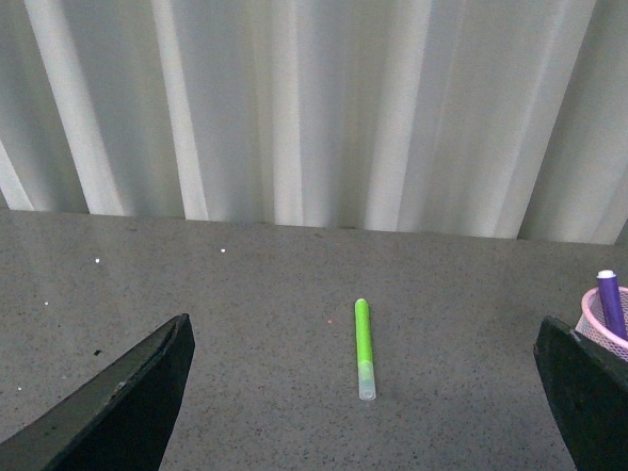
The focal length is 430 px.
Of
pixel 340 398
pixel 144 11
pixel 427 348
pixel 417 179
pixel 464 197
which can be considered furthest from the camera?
pixel 464 197

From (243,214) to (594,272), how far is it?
538 millimetres

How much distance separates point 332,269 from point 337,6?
332 millimetres

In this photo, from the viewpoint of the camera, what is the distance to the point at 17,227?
2.116 feet

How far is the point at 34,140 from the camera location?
652mm

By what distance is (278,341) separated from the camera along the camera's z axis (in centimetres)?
45.9

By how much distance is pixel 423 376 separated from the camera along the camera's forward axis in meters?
0.42

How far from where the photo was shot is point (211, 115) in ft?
1.96

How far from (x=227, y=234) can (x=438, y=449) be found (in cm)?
41.7

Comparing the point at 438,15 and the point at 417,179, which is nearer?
the point at 438,15

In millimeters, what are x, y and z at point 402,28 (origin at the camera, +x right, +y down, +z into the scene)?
(107, -252, 517)

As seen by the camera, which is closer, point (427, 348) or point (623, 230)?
point (427, 348)

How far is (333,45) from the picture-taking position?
54.8cm

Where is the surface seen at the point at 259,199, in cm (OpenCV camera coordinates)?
(-9.1, -5.9, 71.7)

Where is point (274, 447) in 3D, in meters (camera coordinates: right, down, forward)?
(-0.033, 0.178, 0.354)

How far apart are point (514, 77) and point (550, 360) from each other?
558 mm

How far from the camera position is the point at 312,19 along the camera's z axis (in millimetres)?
512

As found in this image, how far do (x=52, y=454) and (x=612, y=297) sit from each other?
17.72 inches

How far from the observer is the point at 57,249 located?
598 millimetres

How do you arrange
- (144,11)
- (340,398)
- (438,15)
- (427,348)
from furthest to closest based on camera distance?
(144,11) → (438,15) → (427,348) → (340,398)

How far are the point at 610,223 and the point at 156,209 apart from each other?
72.9cm

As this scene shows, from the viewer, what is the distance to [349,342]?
0.46 meters

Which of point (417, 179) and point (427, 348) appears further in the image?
point (417, 179)
